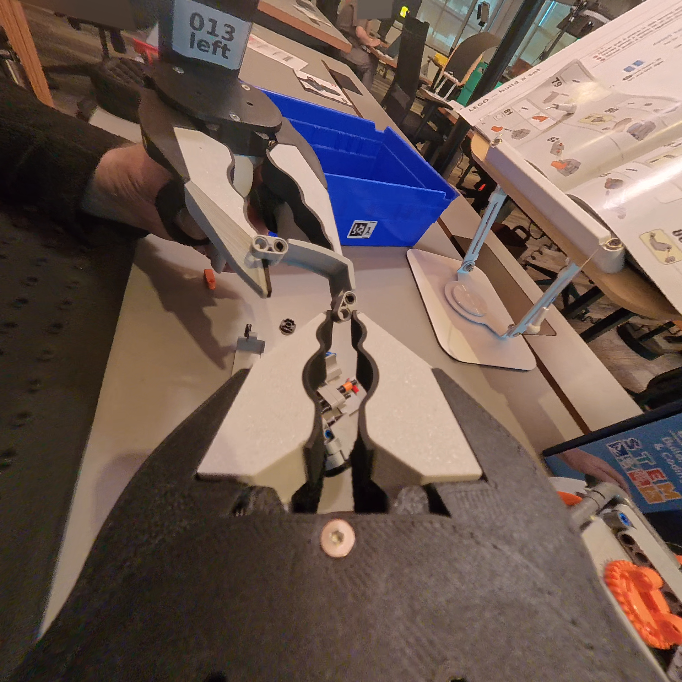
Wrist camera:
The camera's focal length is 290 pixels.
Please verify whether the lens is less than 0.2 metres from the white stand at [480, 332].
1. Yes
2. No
2

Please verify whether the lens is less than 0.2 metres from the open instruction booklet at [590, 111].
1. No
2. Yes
1

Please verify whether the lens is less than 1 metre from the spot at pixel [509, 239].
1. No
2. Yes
1

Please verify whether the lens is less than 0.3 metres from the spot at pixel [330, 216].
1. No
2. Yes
2

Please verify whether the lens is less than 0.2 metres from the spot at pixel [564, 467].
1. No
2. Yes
1

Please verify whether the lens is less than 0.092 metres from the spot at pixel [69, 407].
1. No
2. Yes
1

